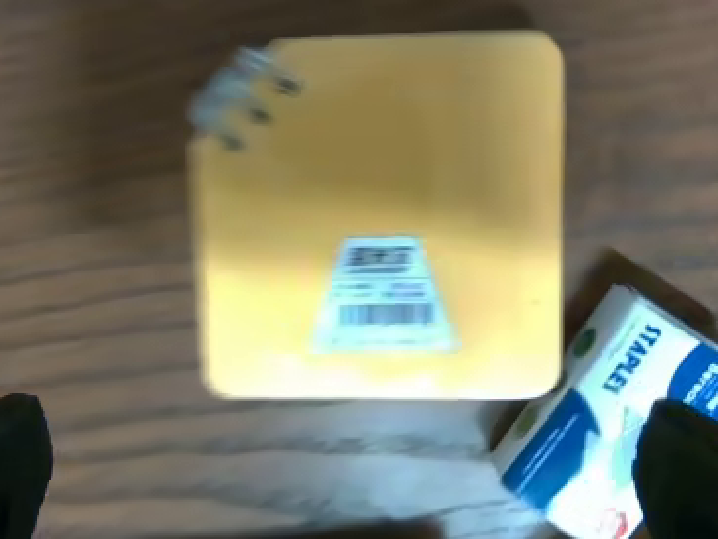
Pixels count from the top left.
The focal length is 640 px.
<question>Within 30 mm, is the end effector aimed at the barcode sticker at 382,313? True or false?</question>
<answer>True.</answer>
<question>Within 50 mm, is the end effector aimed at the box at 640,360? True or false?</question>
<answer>False.</answer>
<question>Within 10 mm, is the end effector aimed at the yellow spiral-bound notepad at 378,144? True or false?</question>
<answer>False.</answer>
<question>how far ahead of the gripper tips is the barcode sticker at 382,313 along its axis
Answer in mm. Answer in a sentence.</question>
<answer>Along the tool axis, the barcode sticker at 382,313 sits beyond the tool tip by 46 mm.</answer>
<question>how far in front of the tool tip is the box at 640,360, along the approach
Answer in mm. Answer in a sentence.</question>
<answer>Ignoring sideways offset, the box at 640,360 is ahead of the fingertips along the approach axis by 37 mm.</answer>
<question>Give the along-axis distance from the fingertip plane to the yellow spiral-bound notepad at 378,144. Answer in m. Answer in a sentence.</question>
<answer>The approach depth from the fingertips to the yellow spiral-bound notepad at 378,144 is about 0.06 m.</answer>
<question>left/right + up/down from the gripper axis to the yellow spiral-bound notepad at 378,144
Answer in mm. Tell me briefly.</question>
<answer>It's 9 mm right and 24 mm up.</answer>
